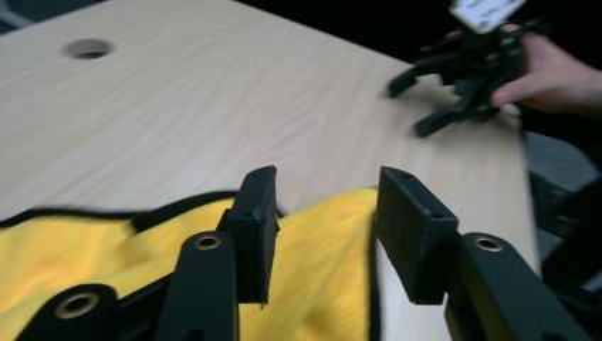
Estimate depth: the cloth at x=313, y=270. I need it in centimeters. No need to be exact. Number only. 20
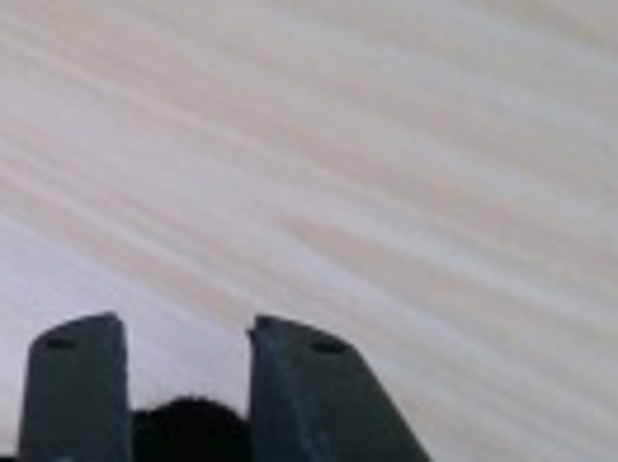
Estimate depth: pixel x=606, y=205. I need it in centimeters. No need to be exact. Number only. 17
